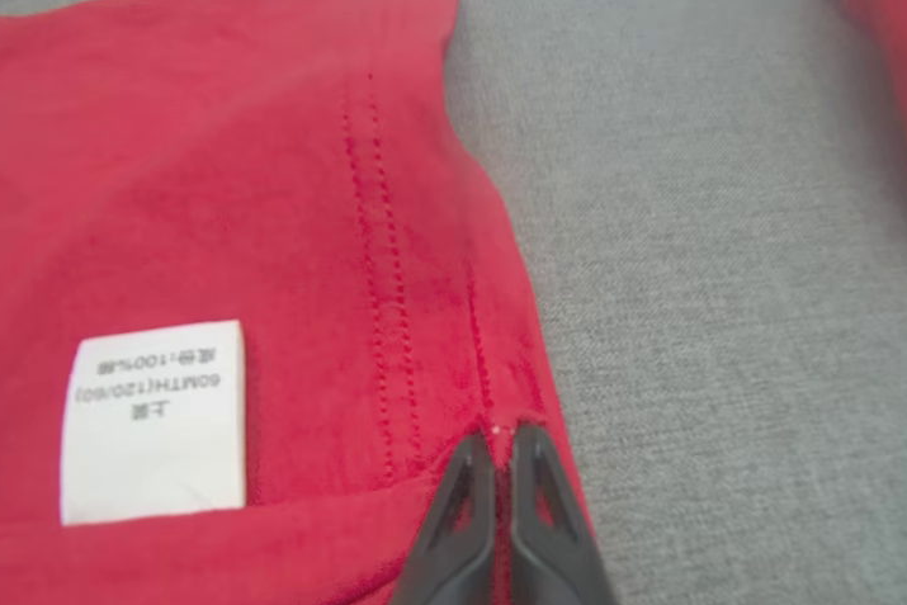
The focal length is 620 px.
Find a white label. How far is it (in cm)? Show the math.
Pixel: (154, 428)
Opposite edges: (152, 330), (152, 515)
Span in the image = 515 − 330 = 185 px
Real span ≈ 3.2 cm
Depth = focal length × real span / span in the image = 620 × 3.2 / 185 = 10.7 cm
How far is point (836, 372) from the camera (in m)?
0.113
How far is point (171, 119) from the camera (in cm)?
14.3
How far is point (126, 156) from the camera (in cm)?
13.6
